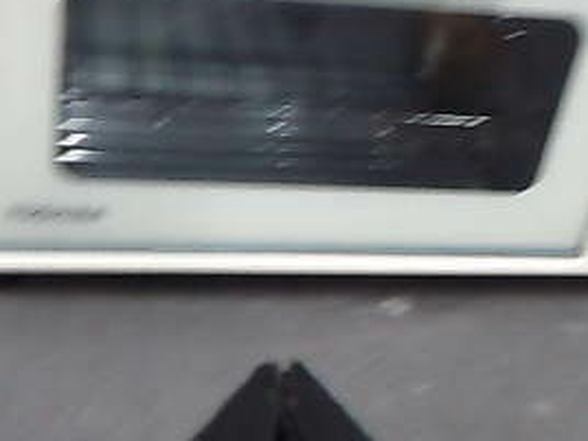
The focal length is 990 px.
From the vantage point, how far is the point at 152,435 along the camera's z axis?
15.92 inches

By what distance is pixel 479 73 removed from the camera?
0.427 metres

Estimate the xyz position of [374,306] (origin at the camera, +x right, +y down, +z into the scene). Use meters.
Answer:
(0.040, 0.043, 0.499)

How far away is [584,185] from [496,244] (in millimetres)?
49

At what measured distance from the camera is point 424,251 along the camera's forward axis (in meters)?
0.477

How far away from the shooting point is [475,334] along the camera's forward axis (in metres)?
0.491

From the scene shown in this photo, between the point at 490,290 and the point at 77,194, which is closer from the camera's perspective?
the point at 77,194

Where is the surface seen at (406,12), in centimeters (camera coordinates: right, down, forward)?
(4.6, -8.5, 40.3)

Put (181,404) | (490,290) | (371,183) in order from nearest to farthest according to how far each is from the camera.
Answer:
(181,404) < (371,183) < (490,290)

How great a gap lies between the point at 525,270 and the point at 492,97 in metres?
0.100

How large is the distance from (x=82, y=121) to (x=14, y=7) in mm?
55

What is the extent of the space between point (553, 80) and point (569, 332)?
0.453ft

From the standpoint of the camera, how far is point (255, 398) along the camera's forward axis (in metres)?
0.118

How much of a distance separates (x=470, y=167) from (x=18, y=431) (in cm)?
22.6

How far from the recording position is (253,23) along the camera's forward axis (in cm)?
39.3

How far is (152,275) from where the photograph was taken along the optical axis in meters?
0.494

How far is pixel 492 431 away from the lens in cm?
43.5

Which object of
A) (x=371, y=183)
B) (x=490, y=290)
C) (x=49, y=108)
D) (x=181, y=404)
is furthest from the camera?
(x=490, y=290)

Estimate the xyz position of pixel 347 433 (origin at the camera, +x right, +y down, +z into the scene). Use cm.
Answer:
(0.6, 2.3, 10.9)

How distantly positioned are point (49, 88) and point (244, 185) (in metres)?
0.096

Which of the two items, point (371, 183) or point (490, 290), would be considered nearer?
point (371, 183)

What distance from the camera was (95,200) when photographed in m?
0.427
